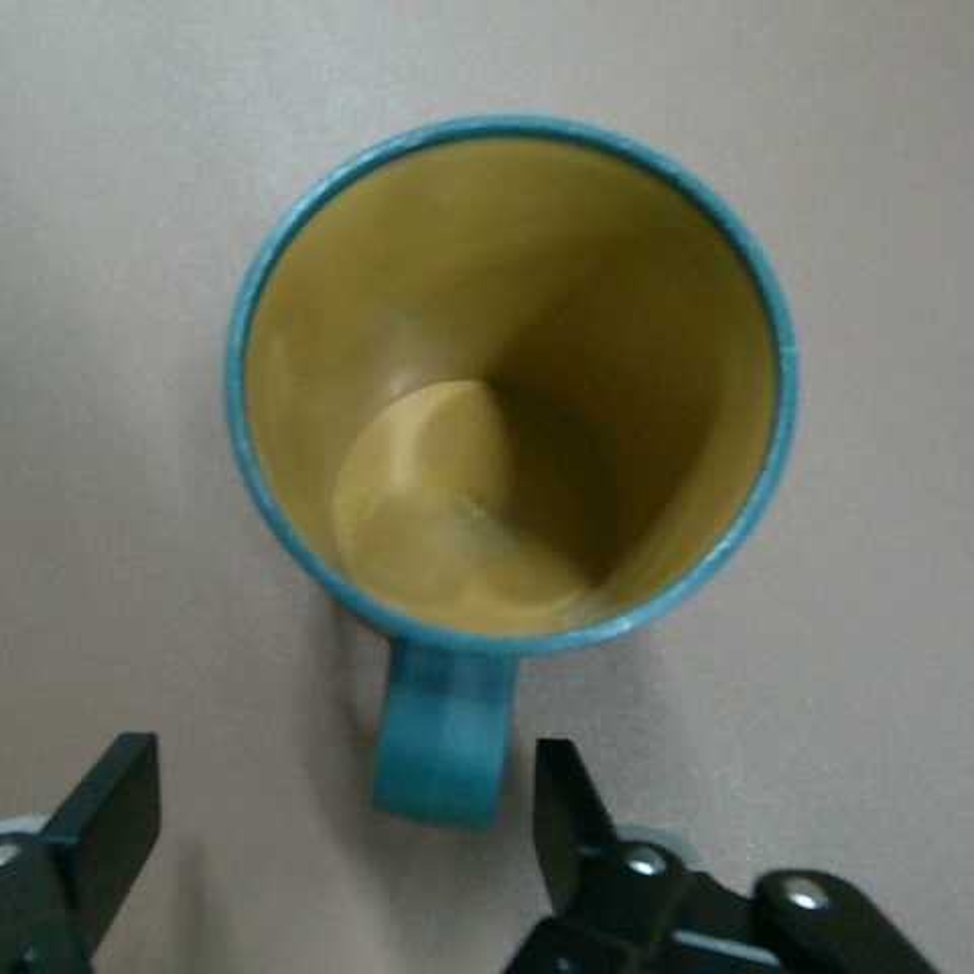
How wide is the mug at pixel (x=508, y=386), so I know how far to open the claw, in millimeters?

76 millimetres.

So how far away from us is the mug at pixel (x=508, y=386) in this picture, in millimeters?

211 millimetres.

